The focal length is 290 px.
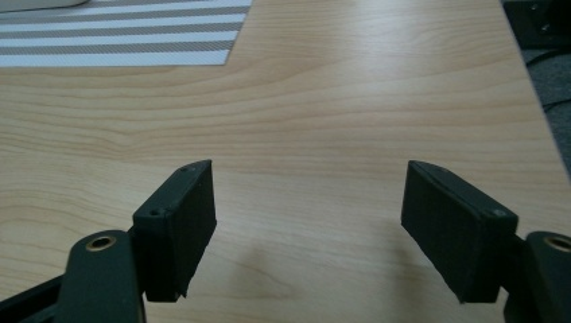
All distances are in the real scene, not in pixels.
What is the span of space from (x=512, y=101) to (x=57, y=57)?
0.305 m

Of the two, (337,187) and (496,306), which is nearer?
(496,306)

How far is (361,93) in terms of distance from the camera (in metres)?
0.158

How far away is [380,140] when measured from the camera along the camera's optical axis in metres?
0.140

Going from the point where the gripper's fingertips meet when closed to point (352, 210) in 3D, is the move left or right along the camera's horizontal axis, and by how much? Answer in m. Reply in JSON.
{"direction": "right", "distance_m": 0.019}

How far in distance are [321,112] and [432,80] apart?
0.205 feet

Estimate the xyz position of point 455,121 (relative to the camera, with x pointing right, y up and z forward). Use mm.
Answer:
(82, 19, 139)

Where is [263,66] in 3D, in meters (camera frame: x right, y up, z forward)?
(-0.014, 0.059, 0.183)

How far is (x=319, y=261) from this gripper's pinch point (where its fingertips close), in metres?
0.033

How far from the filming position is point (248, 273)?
0.114 metres

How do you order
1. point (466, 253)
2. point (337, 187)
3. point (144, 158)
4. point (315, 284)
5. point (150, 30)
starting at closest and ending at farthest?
point (466, 253) → point (315, 284) → point (337, 187) → point (144, 158) → point (150, 30)

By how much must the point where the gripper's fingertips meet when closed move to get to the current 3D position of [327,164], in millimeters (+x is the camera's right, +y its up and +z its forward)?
(11, 5, 24)

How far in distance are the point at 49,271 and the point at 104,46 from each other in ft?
0.569

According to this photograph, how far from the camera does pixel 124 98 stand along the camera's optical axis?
18.6 cm

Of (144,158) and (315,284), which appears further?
(144,158)

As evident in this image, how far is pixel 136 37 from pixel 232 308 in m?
0.215

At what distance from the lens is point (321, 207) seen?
4.92 inches

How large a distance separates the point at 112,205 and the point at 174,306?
0.062 m

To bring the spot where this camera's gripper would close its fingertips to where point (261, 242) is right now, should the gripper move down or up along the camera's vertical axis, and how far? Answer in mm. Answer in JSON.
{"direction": "down", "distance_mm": 27}

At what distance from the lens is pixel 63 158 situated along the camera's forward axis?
16.5 centimetres

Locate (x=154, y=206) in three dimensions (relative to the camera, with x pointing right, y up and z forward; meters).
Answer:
(-0.031, -0.011, 0.069)

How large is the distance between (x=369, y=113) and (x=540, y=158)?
74 millimetres

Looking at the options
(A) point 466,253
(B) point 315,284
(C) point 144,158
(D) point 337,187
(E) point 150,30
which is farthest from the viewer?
(E) point 150,30

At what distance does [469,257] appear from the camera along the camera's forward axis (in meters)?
0.066

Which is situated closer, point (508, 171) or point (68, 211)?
point (508, 171)

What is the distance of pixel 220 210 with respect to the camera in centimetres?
13.1

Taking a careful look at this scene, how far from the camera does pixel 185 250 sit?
7.3cm
